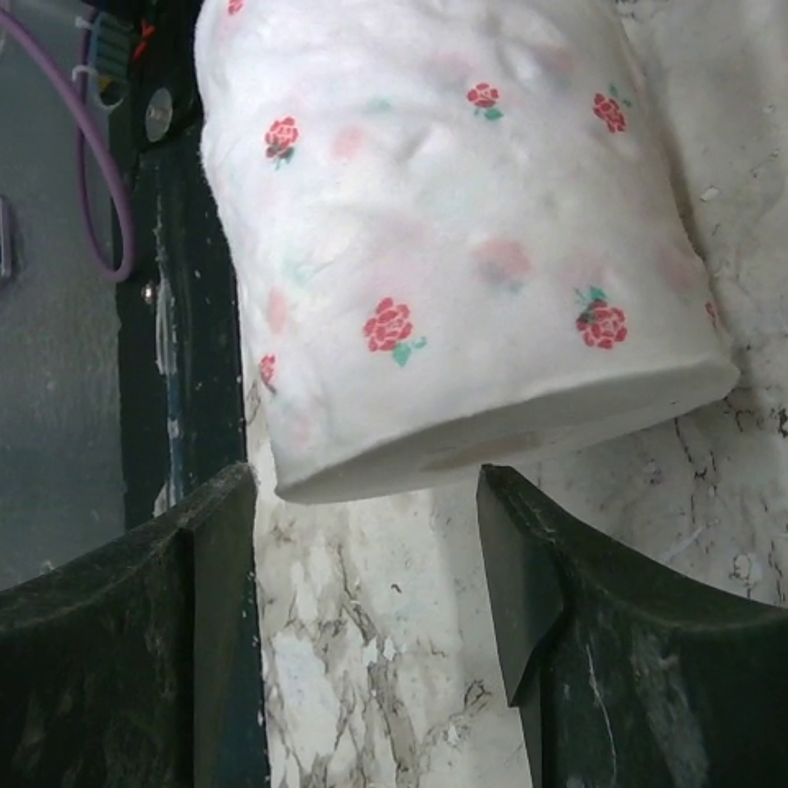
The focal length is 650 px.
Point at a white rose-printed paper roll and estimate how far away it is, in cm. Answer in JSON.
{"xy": [475, 288], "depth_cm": 11.5}
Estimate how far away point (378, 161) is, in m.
0.124
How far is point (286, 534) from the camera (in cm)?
29.1
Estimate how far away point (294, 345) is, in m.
0.129
